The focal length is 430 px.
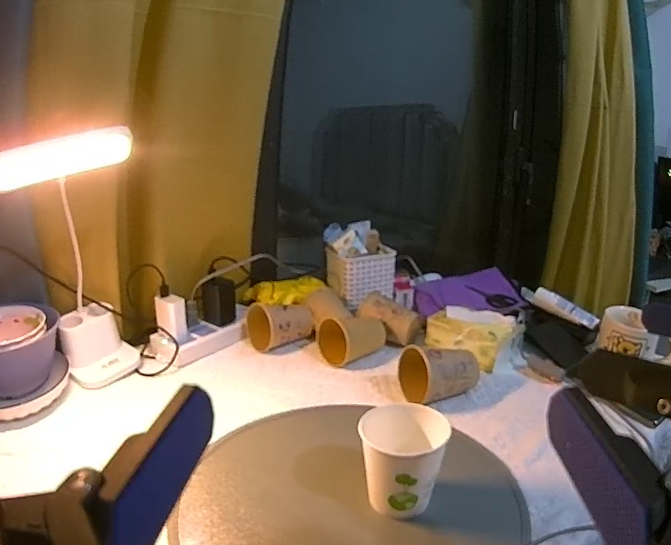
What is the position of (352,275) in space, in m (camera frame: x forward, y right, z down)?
(0.707, 0.028, 0.004)

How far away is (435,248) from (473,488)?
0.931 m

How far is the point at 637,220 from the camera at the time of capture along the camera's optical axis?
1.050 meters

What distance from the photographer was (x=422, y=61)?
98.1 cm

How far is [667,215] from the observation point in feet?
4.859

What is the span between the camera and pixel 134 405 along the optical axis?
46.0 centimetres

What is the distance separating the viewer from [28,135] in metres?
0.405

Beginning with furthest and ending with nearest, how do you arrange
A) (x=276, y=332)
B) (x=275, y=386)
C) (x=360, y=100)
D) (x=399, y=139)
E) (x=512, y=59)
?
(x=512, y=59), (x=399, y=139), (x=360, y=100), (x=276, y=332), (x=275, y=386)

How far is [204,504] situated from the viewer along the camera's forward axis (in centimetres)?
32.3

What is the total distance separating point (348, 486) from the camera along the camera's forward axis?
14.07 inches

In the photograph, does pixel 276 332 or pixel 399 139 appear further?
pixel 399 139

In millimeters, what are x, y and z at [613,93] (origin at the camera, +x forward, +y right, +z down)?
(1021, 834, -555)

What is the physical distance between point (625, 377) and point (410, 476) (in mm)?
213

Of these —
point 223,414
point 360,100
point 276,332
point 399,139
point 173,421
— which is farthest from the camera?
point 399,139

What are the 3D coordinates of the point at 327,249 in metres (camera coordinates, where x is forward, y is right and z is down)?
(0.756, -0.014, -0.041)

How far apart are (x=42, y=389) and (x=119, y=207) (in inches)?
10.35

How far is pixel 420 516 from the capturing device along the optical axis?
31.6cm

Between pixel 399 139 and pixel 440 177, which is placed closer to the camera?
pixel 399 139

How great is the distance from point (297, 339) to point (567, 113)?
1007mm

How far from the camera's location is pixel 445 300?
2.422 feet

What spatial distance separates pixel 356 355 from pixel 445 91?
2.755 feet

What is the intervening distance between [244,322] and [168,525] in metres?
0.391

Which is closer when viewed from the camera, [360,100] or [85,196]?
[85,196]
